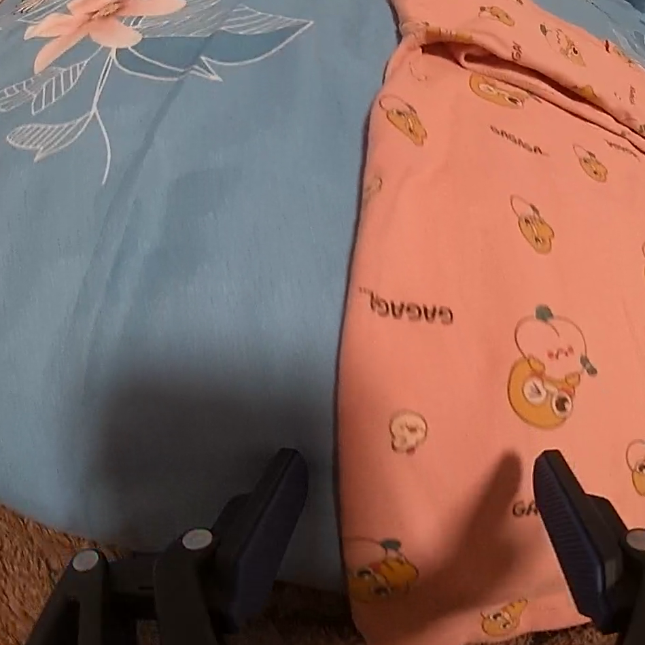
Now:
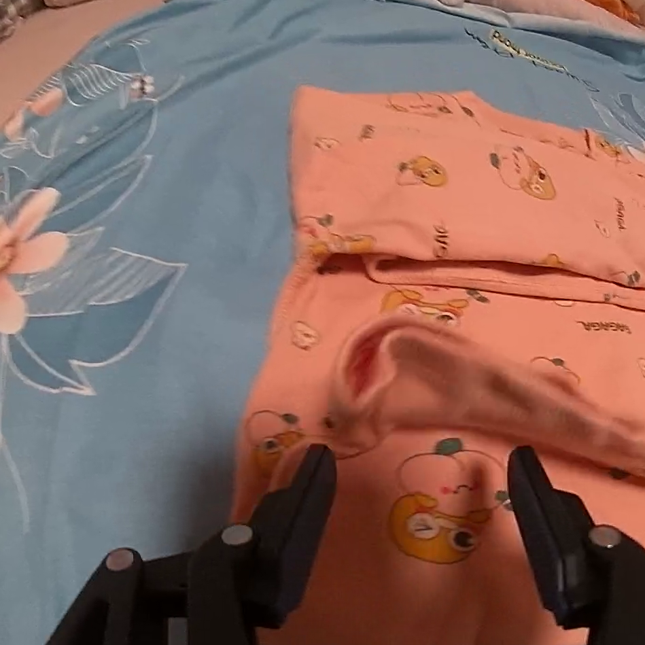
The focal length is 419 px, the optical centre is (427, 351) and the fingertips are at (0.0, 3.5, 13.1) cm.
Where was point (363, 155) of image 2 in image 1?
out of view
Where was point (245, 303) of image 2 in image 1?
[362, 55]
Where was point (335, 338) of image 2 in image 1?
[438, 83]
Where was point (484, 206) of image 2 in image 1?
[540, 47]
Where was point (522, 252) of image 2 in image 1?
[570, 76]
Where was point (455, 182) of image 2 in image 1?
[519, 28]
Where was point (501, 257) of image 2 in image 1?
[555, 75]
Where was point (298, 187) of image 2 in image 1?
[404, 1]
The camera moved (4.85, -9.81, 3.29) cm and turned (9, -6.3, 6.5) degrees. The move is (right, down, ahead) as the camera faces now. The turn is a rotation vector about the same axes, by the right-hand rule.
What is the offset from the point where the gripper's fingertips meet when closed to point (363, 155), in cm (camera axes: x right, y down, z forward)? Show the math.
Same point in image 1: out of view, so can't triangulate
Depth by eye: about 19.4 cm
Right of the camera: about -3.2 cm
Down from the camera: about -9.9 cm
From the fingertips = (right, down, depth) - fingertips = (-3.2, -9.9, 19.4) - (0.0, 3.5, 13.1) = (-3.2, -13.4, 6.3) cm
Between the fingers? no
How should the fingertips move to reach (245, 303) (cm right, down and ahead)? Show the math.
Same point in image 1: (362, 55)
Lens distortion: too large to triangulate
Depth by eye: about 16.1 cm
Right of the camera: about -7.5 cm
Down from the camera: about -2.0 cm
From the fingertips = (right, down, depth) - fingertips = (-7.5, -2.0, 16.1) - (0.0, 3.5, 13.1) = (-7.5, -5.5, 3.0) cm
Between the fingers? no
